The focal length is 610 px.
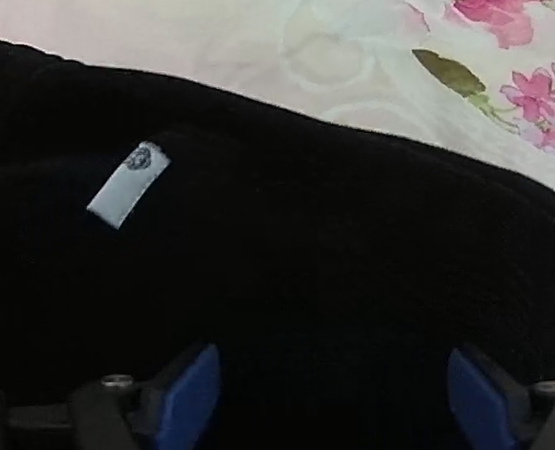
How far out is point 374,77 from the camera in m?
0.309

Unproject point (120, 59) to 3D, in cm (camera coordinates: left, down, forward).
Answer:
(9.3, -9.5, 34.7)

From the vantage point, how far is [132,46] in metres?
0.351

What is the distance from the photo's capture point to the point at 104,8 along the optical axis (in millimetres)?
378

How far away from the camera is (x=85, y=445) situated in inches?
2.99

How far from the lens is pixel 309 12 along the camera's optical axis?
1.124 ft

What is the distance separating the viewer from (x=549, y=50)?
0.998ft

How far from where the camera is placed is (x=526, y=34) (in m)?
0.312

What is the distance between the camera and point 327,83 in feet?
1.021

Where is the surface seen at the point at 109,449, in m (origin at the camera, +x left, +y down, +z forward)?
(0.022, 0.029, 0.075)

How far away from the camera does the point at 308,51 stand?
1.066 ft
